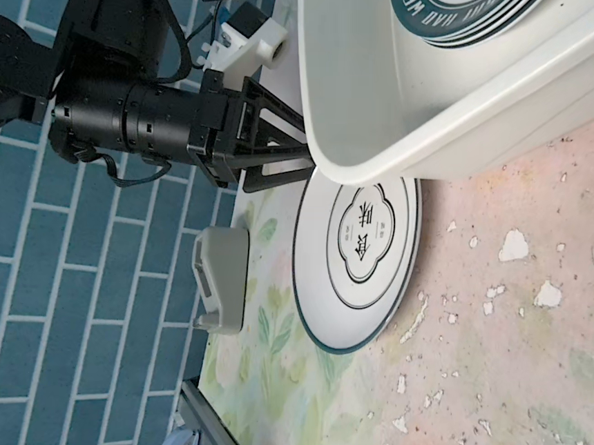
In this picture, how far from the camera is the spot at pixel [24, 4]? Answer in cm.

62.2 cm

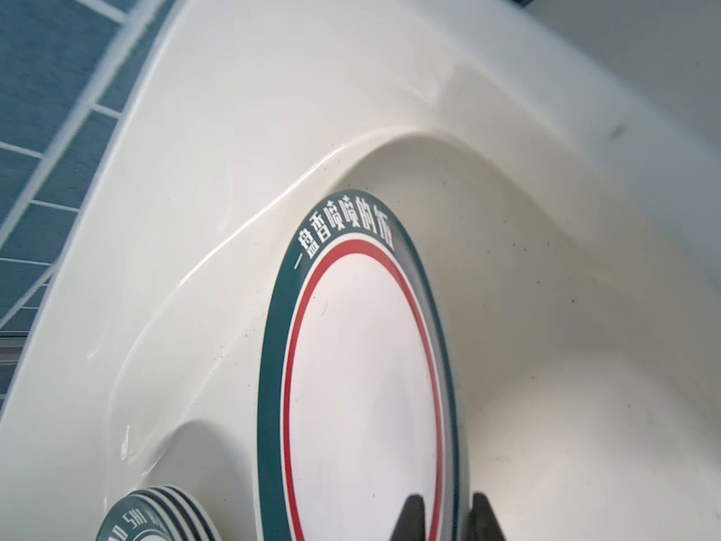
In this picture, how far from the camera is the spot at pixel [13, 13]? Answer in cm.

19.7 cm

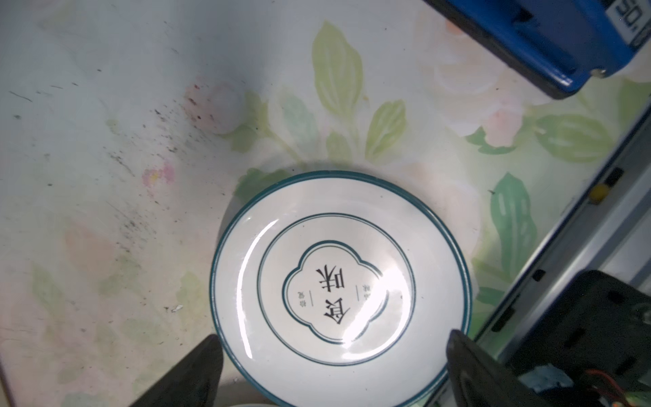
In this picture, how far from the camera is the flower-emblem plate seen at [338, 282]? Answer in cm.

17.4 cm

